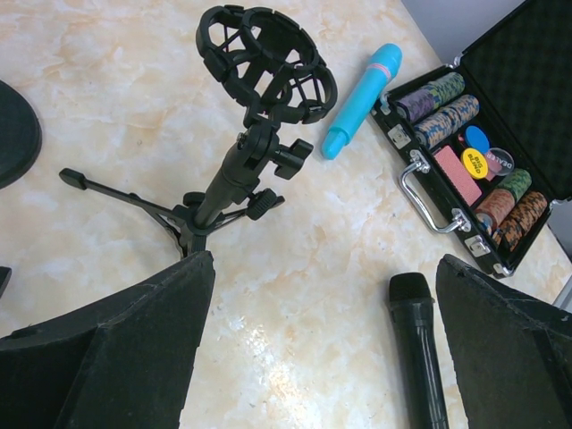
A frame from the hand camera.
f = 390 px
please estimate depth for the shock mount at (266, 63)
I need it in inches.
9.1 inches.
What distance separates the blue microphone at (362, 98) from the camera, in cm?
49.5 centimeters.
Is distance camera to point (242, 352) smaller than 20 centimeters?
No.
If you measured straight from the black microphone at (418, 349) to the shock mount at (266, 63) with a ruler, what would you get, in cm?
31.6 centimeters.
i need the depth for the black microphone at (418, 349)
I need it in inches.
15.3 inches.
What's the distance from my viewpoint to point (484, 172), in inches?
22.2 inches.
